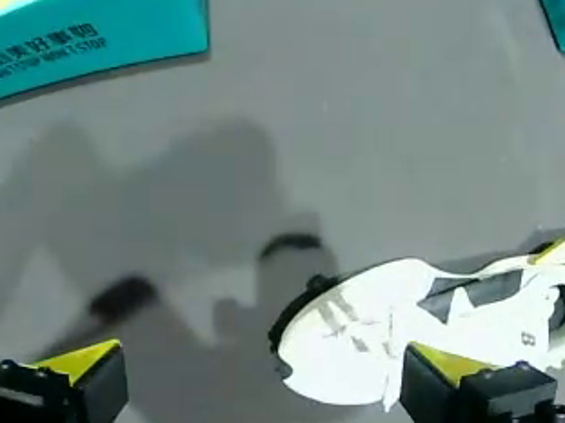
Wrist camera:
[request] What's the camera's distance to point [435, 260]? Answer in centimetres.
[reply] 32.8 cm, roughly.
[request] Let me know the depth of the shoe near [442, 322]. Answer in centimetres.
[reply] 25.4 cm, roughly.
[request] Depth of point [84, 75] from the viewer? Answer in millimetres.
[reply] The camera is 339 mm from point [84, 75].
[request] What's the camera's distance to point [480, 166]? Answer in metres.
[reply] Looks like 0.332 m.
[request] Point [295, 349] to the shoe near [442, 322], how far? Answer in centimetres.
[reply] Looks like 11.1 cm.
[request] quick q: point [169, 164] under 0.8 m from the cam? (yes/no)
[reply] yes
